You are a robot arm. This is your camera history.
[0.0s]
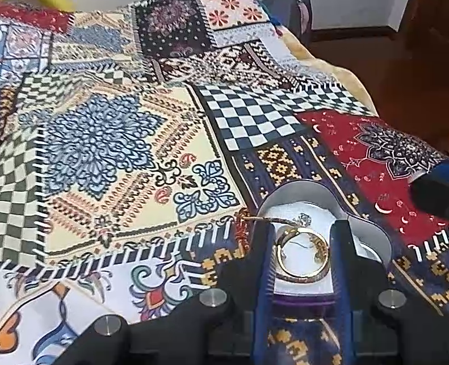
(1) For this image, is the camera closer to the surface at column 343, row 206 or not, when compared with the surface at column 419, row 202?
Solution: no
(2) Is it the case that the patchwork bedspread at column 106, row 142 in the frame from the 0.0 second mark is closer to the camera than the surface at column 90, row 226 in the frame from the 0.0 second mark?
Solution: no
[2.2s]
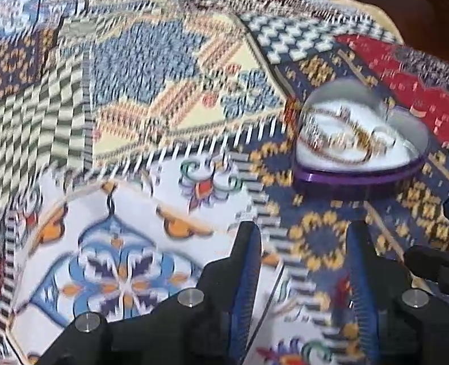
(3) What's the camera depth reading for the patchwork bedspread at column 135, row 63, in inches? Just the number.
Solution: 12.7
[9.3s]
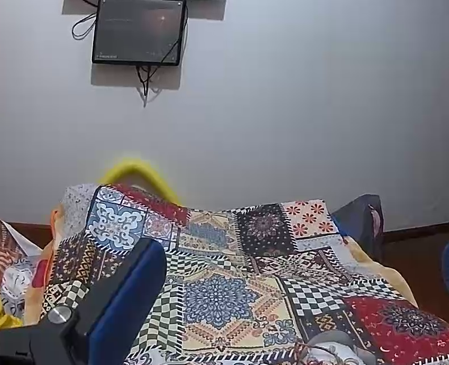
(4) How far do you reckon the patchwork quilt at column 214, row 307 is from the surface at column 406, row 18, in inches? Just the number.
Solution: 71.1
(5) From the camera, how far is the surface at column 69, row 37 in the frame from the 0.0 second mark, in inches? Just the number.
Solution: 22.3
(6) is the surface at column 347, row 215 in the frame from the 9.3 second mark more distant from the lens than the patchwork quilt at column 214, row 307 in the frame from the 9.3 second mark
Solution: yes
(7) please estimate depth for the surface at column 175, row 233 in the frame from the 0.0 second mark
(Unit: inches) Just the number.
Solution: 10.6
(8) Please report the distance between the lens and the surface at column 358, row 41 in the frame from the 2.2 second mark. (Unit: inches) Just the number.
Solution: 13.5
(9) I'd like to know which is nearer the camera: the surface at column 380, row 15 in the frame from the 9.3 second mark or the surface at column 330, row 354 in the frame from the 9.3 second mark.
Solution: surface at column 330, row 354 in the frame from the 9.3 second mark
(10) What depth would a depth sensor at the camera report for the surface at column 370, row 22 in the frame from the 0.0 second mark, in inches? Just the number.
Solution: 73.1
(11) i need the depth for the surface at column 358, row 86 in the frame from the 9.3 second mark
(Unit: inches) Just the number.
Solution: 64.9
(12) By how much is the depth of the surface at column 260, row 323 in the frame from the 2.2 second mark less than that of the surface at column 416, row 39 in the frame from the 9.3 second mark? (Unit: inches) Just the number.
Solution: 56.3
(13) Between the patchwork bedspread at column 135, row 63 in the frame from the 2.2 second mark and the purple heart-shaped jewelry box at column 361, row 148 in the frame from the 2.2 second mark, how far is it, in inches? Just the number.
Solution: 8.9
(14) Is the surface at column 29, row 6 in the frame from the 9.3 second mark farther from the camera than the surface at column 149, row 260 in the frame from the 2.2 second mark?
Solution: yes
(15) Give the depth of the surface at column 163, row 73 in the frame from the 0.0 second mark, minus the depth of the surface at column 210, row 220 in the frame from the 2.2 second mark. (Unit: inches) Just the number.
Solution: 12.2
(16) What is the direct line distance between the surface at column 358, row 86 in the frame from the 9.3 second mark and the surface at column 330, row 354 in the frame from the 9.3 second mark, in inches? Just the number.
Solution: 60.7
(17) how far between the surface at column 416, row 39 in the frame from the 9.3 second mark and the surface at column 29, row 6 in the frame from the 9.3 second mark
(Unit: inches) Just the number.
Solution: 80.5
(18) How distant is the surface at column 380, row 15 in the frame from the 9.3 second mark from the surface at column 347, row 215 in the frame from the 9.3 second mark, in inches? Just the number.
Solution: 42.4
